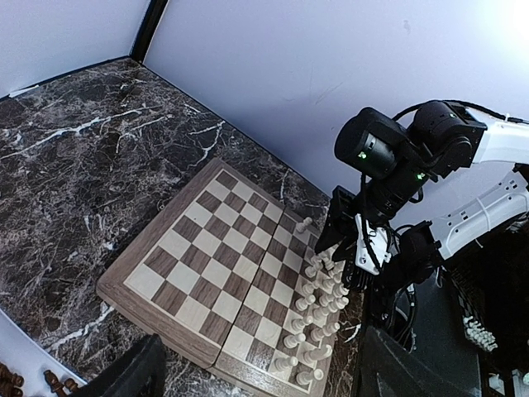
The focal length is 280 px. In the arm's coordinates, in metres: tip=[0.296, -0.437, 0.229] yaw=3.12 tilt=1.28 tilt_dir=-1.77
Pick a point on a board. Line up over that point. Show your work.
Board: pixel (210, 279)
Where the gripper would land: (154, 393)
Error right in the image ≈ 0.039 m
Error up in the image ≈ 0.137 m
Image right, in the arm's axes = (cos(yaw), sin(yaw)) = (cos(3.12), sin(3.12)) = (-1.000, 0.022)
Image up, in the arm's axes = (-sin(yaw), cos(yaw)) = (-0.022, -1.000)
Move = error right × image right + error up × image up = 0.039 × (-1.000, 0.022) + 0.137 × (-0.022, -1.000) = (-0.042, -0.136) m
Target = tip + move = (0.296, -0.437) + (-0.042, -0.136) = (0.254, -0.573) m
Length of the move = √((-0.042)² + (-0.136)²) = 0.142 m
Lined up to begin with (within 0.02 m)? 0.142 ≥ 0.02, so no
